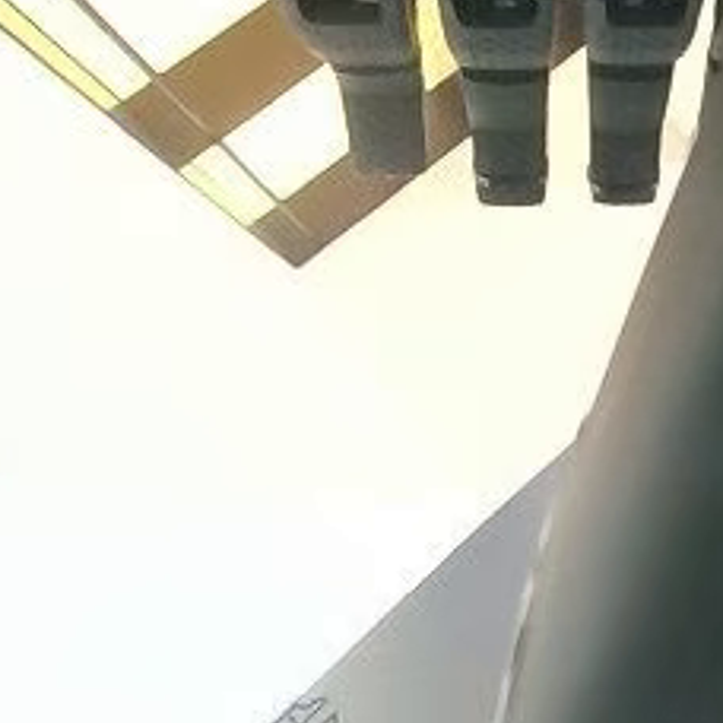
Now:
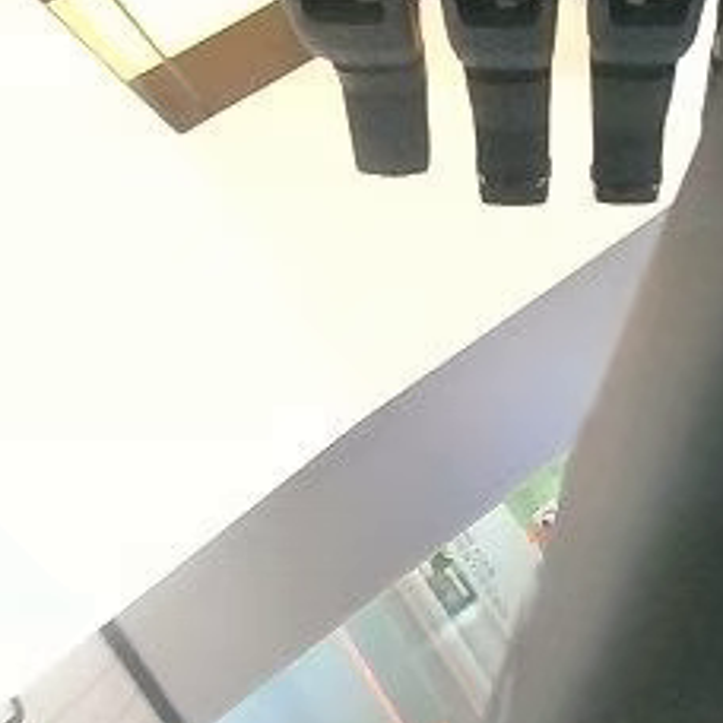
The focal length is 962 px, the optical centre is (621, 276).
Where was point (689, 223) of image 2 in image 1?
on the gripper
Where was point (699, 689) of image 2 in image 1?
on the gripper
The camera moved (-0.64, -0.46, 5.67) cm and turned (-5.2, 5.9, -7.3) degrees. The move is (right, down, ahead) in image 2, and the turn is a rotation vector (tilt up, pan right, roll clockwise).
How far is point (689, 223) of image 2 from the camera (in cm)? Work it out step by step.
Same point in image 1: it moves with the camera, so can't triangulate
Depth ≈ 6.2 cm
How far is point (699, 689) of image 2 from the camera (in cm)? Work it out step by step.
Same point in image 1: it moves with the camera, so can't triangulate
Depth ≈ 7.1 cm
